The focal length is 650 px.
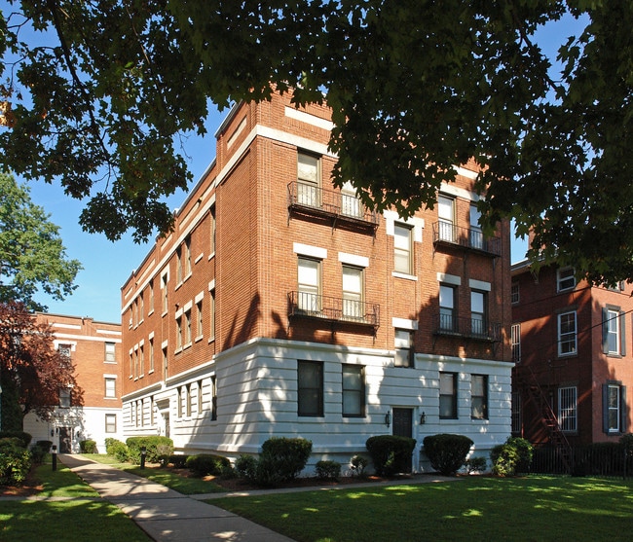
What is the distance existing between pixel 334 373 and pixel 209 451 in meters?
6.48

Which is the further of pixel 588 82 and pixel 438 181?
pixel 438 181

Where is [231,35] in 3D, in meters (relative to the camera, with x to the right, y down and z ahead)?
(-0.98, -2.71, 7.47)

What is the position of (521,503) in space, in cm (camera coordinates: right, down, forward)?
(462, 525, 1462)

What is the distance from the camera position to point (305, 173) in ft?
75.5

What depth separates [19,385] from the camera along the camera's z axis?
137 feet

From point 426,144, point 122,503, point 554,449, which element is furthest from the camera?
point 554,449

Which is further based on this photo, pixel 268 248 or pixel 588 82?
pixel 268 248

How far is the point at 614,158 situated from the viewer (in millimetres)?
9656

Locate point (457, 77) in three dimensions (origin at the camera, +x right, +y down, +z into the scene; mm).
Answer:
(2042, -2813, 9414)

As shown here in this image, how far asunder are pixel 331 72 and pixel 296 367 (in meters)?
14.3

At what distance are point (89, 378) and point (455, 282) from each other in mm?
40443

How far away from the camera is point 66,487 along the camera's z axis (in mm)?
18062

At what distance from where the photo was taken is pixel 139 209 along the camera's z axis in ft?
44.7

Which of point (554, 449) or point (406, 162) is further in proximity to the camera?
point (554, 449)

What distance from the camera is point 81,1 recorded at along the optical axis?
39.0 feet

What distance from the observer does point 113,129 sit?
11914mm

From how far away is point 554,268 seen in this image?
33.8m

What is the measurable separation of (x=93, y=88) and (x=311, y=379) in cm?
1273

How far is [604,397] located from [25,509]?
26.7 meters

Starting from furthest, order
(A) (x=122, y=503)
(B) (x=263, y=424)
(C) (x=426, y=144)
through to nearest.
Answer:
(B) (x=263, y=424)
(A) (x=122, y=503)
(C) (x=426, y=144)

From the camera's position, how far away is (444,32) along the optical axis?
27.3ft

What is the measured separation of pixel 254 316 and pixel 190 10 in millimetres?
14630
